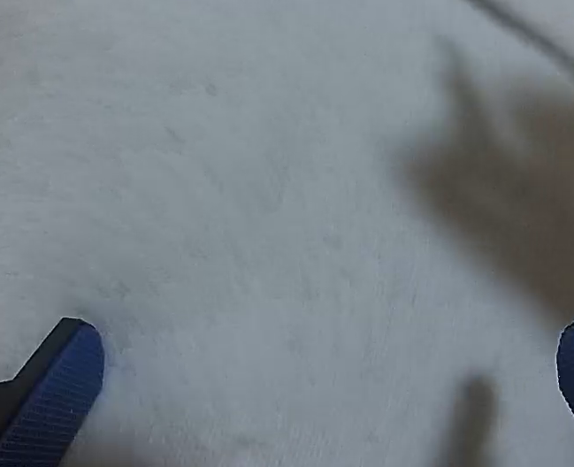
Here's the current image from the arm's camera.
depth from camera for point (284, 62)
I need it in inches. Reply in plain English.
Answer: Seen from the camera, point (284, 62) lies at a depth of 5.4 inches.
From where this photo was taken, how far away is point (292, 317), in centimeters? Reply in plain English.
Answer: In camera coordinates, point (292, 317) has a depth of 11.6 centimeters.
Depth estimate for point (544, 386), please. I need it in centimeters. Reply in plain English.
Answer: In camera coordinates, point (544, 386) has a depth of 12.9 centimeters.
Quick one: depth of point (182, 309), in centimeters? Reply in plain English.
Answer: Point (182, 309) sits 10.9 centimeters from the camera.
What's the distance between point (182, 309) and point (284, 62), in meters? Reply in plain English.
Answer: Between point (182, 309) and point (284, 62), the distance is 0.068 meters.
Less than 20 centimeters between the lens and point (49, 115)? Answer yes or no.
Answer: yes
